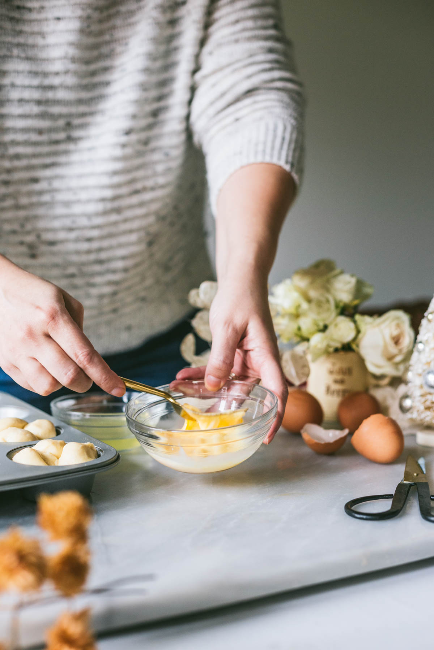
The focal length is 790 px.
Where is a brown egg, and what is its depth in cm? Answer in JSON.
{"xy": [378, 438], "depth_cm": 78.2}
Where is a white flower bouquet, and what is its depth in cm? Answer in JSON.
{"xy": [319, 321], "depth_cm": 94.8}
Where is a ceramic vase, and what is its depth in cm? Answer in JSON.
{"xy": [336, 380], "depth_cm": 94.1}
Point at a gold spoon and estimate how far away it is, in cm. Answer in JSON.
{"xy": [158, 394], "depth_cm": 78.3}
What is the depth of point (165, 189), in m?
1.044
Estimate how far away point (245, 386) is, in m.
0.814
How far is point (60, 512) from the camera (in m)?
0.453
